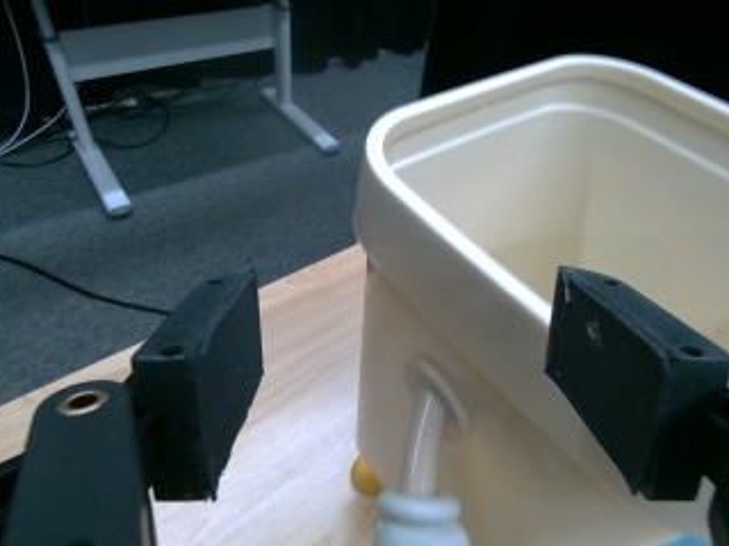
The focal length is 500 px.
please estimate depth for point column 69, row 253
In inches, please. A rough figure will do. Tell me briefly. Estimated at 53 inches.
Which is at a greater distance from the camera, point column 595, row 51 or point column 527, row 490? Answer in a sentence. My answer is point column 595, row 51.
i need the depth for point column 506, row 255
In inches, please. A rough figure will do. Tell me briefly. Roughly 12 inches from the viewpoint.
